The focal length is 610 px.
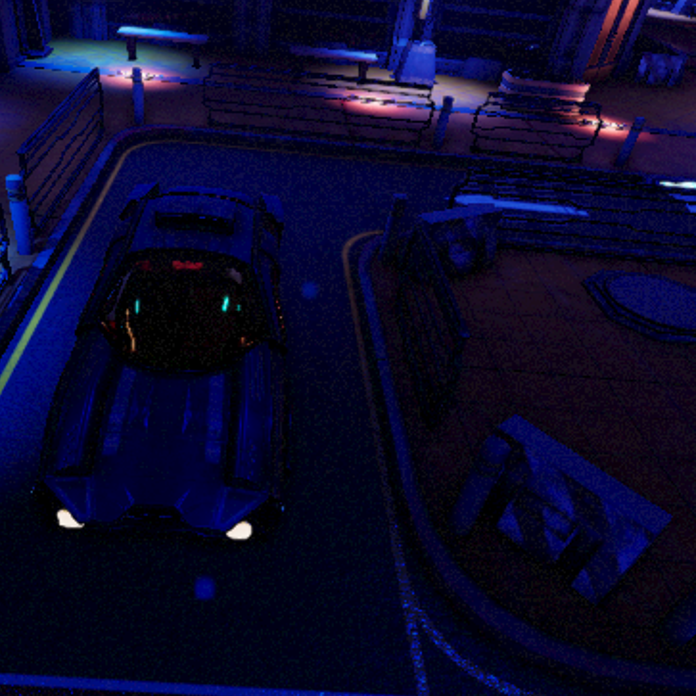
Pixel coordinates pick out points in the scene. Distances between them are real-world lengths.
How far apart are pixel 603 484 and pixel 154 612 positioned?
3.83m

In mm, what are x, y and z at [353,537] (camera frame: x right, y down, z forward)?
(35, 1801, 5650)

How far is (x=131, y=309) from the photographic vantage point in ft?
18.0

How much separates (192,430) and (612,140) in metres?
16.3

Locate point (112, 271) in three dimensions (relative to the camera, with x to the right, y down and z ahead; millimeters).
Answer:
(-2321, -732, 5853)

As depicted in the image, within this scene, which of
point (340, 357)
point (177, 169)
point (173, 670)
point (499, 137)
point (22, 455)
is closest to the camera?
point (173, 670)

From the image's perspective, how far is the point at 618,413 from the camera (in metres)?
7.73

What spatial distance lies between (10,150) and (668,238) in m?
12.7

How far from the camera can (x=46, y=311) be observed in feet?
25.3

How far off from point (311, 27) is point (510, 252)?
523 inches

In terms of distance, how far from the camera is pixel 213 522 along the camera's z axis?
4.48 m

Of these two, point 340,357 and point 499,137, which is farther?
point 499,137

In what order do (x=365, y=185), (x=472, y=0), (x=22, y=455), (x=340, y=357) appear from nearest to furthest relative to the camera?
(x=22, y=455)
(x=340, y=357)
(x=365, y=185)
(x=472, y=0)

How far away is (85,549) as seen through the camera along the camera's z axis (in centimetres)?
495

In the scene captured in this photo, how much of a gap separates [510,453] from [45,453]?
4012 millimetres

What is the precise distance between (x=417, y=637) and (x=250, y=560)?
1539 mm

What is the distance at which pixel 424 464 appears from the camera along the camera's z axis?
20.9 ft

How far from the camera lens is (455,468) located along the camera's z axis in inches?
252

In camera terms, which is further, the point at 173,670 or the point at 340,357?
the point at 340,357

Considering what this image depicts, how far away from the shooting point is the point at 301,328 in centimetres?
841

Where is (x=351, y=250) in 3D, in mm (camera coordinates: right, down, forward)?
(-8, -1569, 10610)

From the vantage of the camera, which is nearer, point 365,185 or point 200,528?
point 200,528

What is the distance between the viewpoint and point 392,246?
383 inches
